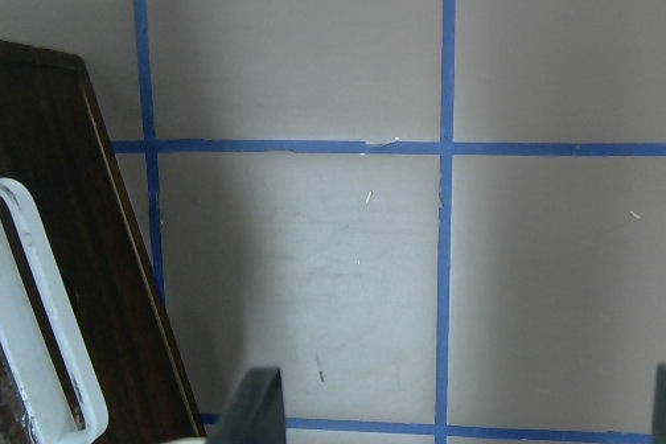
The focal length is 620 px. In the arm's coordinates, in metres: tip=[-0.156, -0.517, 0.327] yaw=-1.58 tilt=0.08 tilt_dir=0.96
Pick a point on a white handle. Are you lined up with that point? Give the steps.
White handle: pixel (64, 443)
Spot straight below the gripper: (474, 212)
Error right in the image: about -0.227 m
Error up in the image: about -0.105 m
Image right, in the arm's axes = (cos(yaw), sin(yaw)) = (cos(-1.58), sin(-1.58)) = (-0.009, -1.000)
Image up, in the arm's axes = (-sin(yaw), cos(yaw)) = (1.000, -0.009)
Move = error right * image right + error up * image up = -0.227 * (-0.009, -1.000) + (-0.105) * (1.000, -0.009) = (-0.103, 0.228) m
Target = tip + move = (-0.156, -0.517) + (-0.103, 0.228) = (-0.259, -0.289) m
Length of the move = sqrt((-0.103)^2 + 0.228^2) = 0.250 m
Lined up (within 0.02 m)? 0.250 >= 0.02, so no
